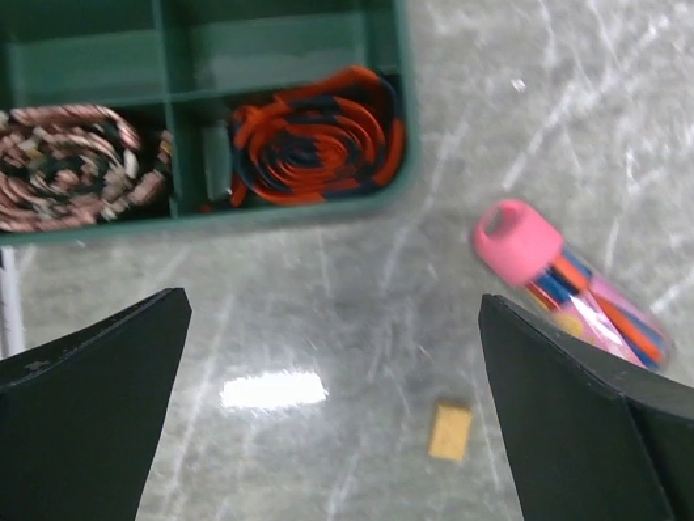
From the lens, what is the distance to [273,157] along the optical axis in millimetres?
275

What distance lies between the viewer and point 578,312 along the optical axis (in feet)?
0.960

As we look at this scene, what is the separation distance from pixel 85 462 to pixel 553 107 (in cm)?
32.0

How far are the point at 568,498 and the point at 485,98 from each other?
27.7cm

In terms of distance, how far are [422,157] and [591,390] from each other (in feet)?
0.840

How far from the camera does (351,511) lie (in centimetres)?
33.7

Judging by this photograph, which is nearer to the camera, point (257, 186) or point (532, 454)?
point (532, 454)

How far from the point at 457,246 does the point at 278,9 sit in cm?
18.1

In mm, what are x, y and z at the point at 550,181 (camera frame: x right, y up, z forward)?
(131, 51, 326)

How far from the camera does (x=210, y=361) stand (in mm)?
326

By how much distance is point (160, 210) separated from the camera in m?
0.253

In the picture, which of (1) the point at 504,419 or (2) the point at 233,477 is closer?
(1) the point at 504,419

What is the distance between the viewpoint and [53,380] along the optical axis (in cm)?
8.5

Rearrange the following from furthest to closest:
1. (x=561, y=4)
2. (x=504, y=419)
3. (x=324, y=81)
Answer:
(x=561, y=4) → (x=324, y=81) → (x=504, y=419)

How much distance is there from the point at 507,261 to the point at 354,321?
10.2 centimetres

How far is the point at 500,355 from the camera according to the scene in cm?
12.9

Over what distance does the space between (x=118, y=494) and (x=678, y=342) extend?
1.157 ft

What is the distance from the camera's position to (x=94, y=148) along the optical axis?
0.269 meters

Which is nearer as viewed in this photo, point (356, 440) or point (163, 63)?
point (163, 63)

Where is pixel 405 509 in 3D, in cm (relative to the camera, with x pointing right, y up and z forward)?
(3.8, -16.3, 33.8)

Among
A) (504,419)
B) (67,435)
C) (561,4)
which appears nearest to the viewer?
(67,435)

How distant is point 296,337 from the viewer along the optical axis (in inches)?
12.87

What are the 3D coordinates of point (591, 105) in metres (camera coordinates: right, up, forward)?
(0.158, 0.100, 0.324)
